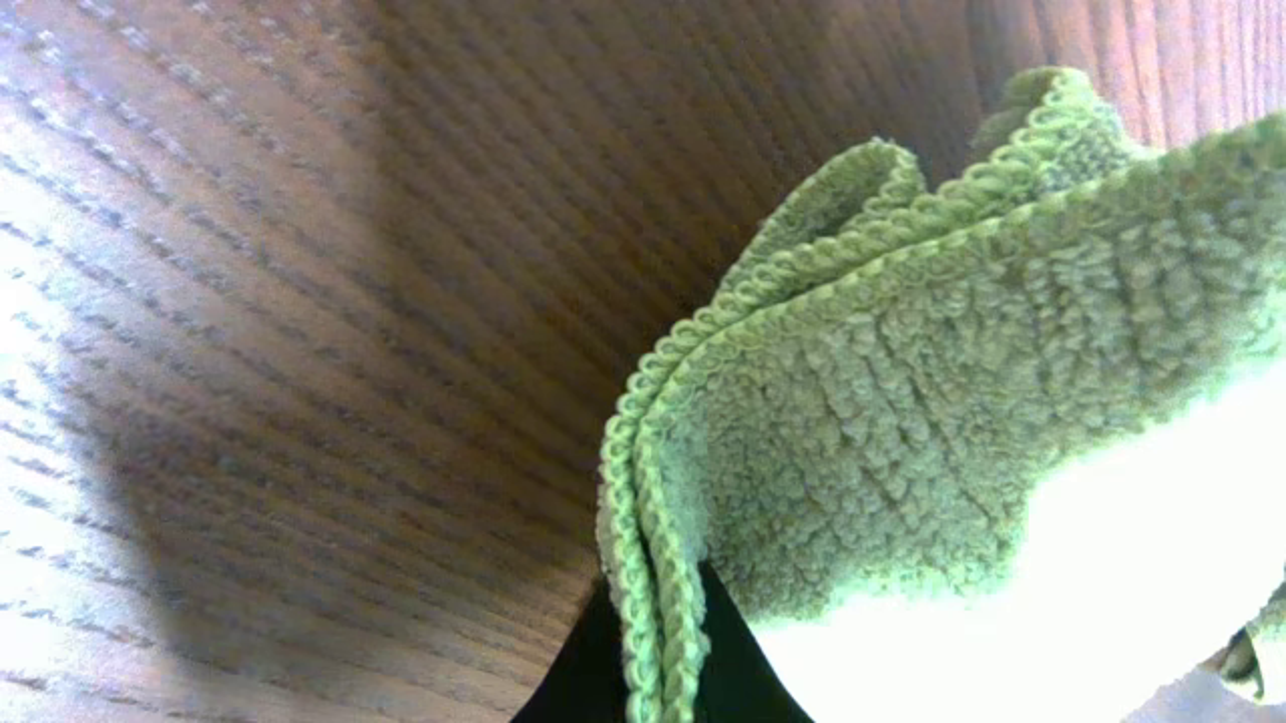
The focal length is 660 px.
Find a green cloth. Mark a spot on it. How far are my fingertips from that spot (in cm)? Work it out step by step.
Where the fingertips would meet: pixel (641, 594), depth ~ 9.5 cm
Green cloth: pixel (949, 334), depth ~ 7.5 cm
Ahead = object depth - fingertip depth = 7.5 - 9.5 = -2.0 cm
Right of the fingertips ~ 3.6 cm
Down from the fingertips ~ -3.7 cm
Total distance = sqrt(ahead**2 + right**2 + down**2) = sqrt((-2.0)**2 + 3.6**2 + (-3.7)**2) = 5.5 cm
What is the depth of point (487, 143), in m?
0.076
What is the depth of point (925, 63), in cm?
10.8
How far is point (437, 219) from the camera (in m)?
0.076
